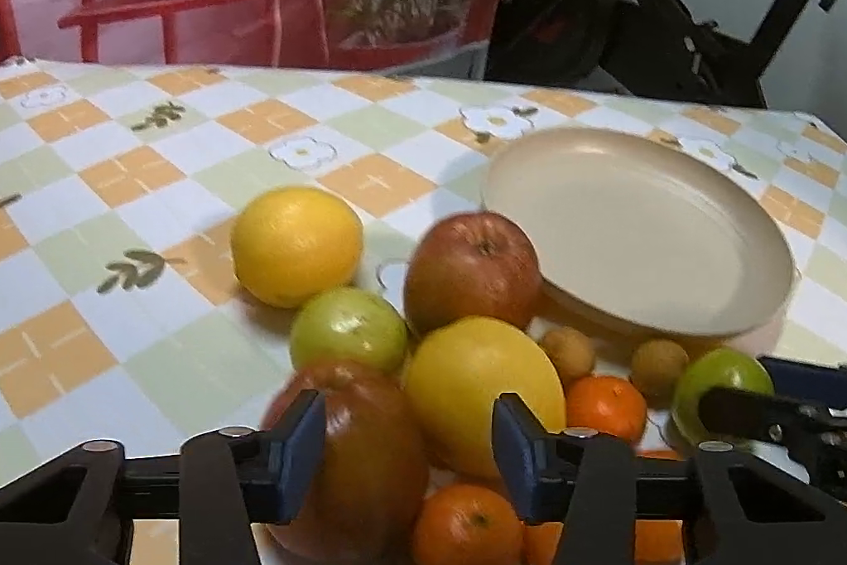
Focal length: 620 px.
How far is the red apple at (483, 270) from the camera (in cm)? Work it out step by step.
True span ≈ 5.8 cm
Edge pixels: (406, 274), (539, 268)
Apparent span = √((539 - 406)² + (274 - 268)²) = 133 px
Depth = focal length × true span / apparent span = 620 × 5.8 / 133 = 27.0 cm
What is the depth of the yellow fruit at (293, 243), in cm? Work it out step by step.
True span ≈ 6.1 cm
Edge pixels: (234, 272), (356, 214)
Apparent span = √((356 - 234)² + (272 - 214)²) = 135 px
Depth = focal length × true span / apparent span = 620 × 6.1 / 135 = 28.0 cm
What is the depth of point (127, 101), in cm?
44.5
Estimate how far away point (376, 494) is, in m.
0.181
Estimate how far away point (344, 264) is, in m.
0.276
